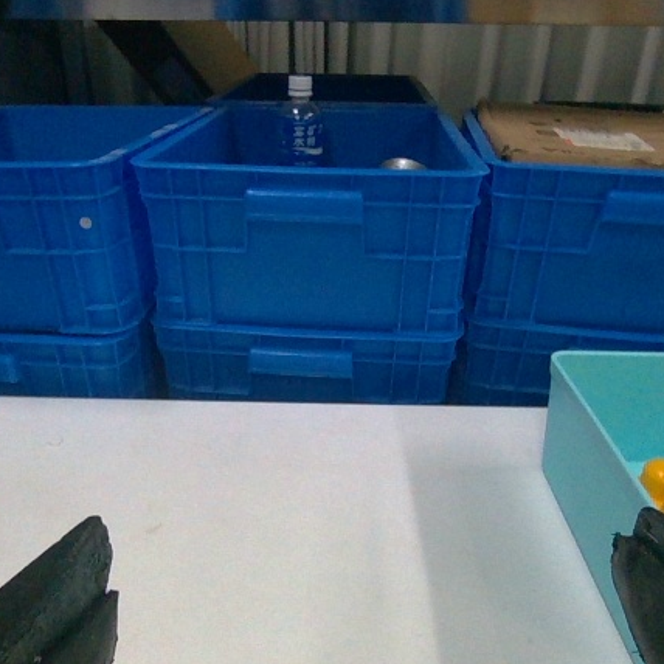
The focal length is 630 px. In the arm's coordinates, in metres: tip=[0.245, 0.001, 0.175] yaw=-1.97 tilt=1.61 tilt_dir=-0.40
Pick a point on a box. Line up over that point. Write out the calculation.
Box: pixel (582, 446)
Where the gripper would land: below the image
Error right in the image ≈ 0.168 m
Error up in the image ≈ 0.266 m
Image right, in the arm's axes = (cos(yaw), sin(yaw)) = (cos(-1.97), sin(-1.97)) = (-0.389, -0.921)
Image up, in the arm's axes = (-sin(yaw), cos(yaw)) = (0.921, -0.389)
Move = error right × image right + error up × image up = 0.168 × (-0.389, -0.921) + 0.266 × (0.921, -0.389) = (0.180, -0.258) m
New position = tip + move = (0.245, 0.001) + (0.180, -0.258) = (0.425, -0.257) m
Distance to move = √(0.180² + (-0.258)²) = 0.315 m
Lined up already (within 0.02 m)? 0.315 ≥ 0.02, so no
